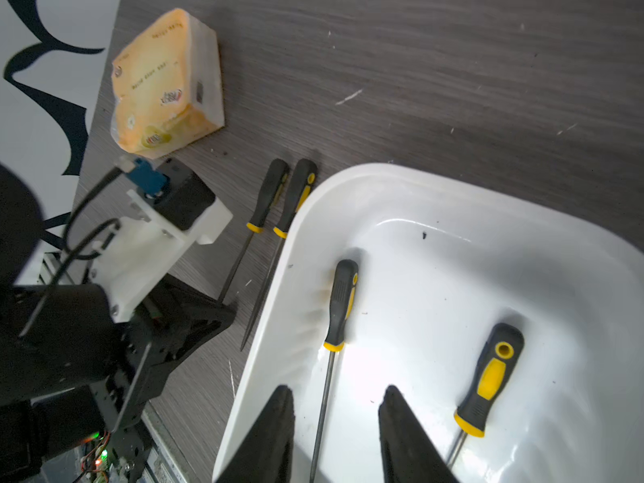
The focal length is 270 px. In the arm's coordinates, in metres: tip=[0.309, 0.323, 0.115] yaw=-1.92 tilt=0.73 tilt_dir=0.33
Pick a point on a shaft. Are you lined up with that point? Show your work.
Shaft: pixel (324, 403)
Where the gripper would land if it went straight down: (414, 336)
Gap right in the picture ≈ -0.066 m
Gap up in the picture ≈ -0.053 m
Picture right, in the arm's axes = (cos(yaw), sin(yaw)) = (cos(-1.92), sin(-1.92)) = (-0.342, -0.940)
Picture up, in the arm's axes = (-sin(yaw), cos(yaw)) = (0.940, -0.342)
Move = gap right × picture right + gap up × picture up = -0.066 × (-0.342, -0.940) + (-0.053) × (0.940, -0.342) = (-0.027, 0.080) m
Goal = tip + move = (0.309, 0.323) + (-0.027, 0.080) = (0.282, 0.403) m
Distance to move = √((-0.027)² + 0.080²) = 0.084 m
Lined up (within 0.02 m)? 0.084 ≥ 0.02, so no
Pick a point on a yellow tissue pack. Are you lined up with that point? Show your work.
Yellow tissue pack: pixel (166, 76)
Where the gripper would land if it went straight down: (414, 336)
Gap right in the picture ≈ -0.217 m
Gap up in the picture ≈ 0.208 m
Picture right, in the arm's axes = (cos(yaw), sin(yaw)) = (cos(-1.92), sin(-1.92)) = (-0.342, -0.940)
Picture up, in the arm's axes = (-sin(yaw), cos(yaw)) = (0.940, -0.342)
Move = gap right × picture right + gap up × picture up = -0.217 × (-0.342, -0.940) + 0.208 × (0.940, -0.342) = (0.270, 0.133) m
Goal = tip + move = (0.309, 0.323) + (0.270, 0.133) = (0.579, 0.456) m
Distance to move = √(0.270² + 0.133²) = 0.301 m
Lined up (within 0.02 m)? 0.301 ≥ 0.02, so no
